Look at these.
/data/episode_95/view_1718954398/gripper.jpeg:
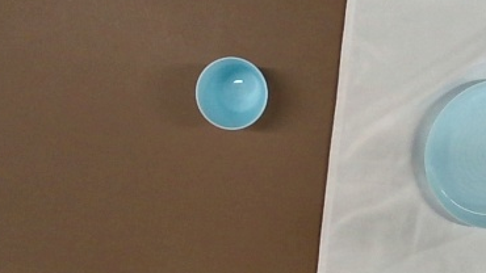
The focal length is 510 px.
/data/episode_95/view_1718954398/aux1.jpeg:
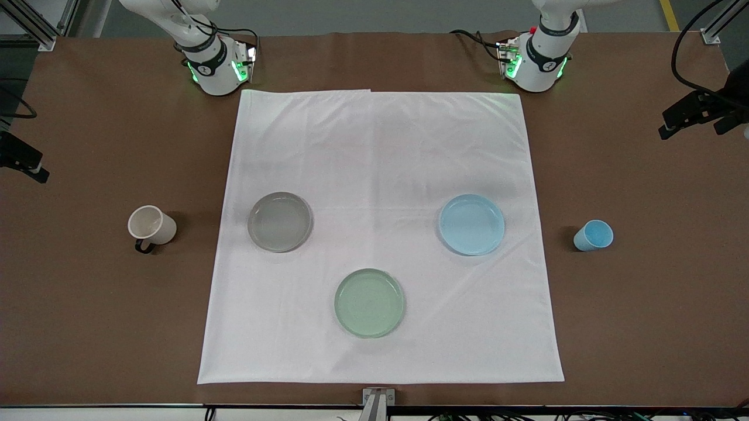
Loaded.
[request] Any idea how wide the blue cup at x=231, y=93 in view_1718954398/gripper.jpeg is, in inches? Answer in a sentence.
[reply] That'd be about 3.4 in.
